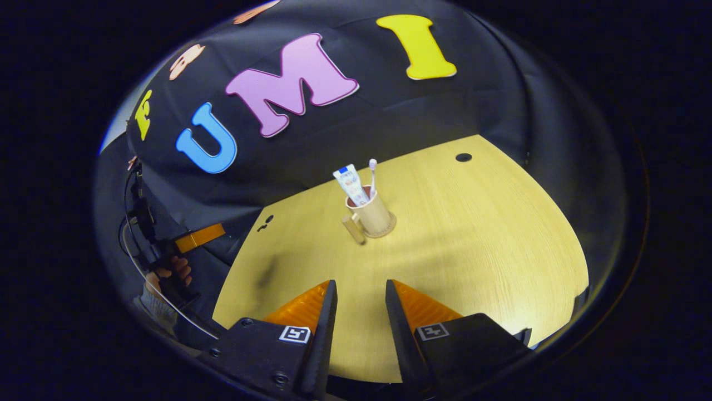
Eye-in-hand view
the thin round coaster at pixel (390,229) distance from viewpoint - 17 inches
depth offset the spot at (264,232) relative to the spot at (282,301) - 13 inches
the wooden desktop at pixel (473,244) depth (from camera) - 11 inches
